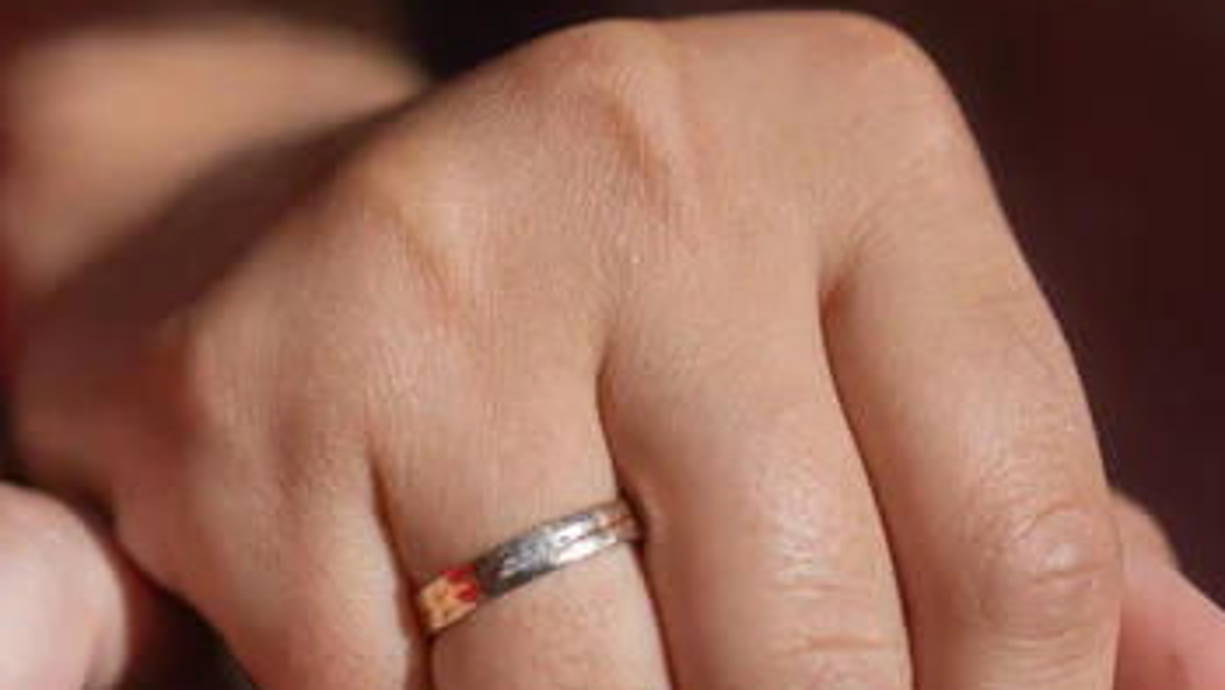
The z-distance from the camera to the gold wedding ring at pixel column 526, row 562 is 0.23 m.
